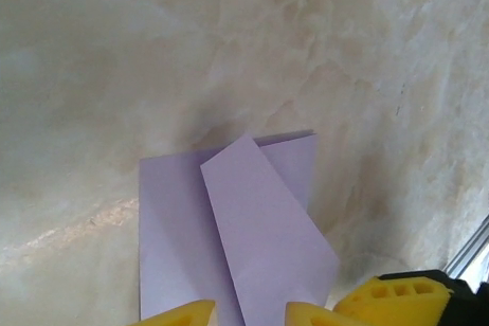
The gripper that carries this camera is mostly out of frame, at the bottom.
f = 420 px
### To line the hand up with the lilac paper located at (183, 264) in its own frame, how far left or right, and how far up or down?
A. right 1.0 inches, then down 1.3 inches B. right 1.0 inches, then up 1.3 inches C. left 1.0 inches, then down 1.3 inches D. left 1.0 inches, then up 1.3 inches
C. left 1.0 inches, then down 1.3 inches

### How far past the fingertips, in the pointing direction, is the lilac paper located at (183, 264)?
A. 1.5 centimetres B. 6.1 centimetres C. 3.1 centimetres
B. 6.1 centimetres

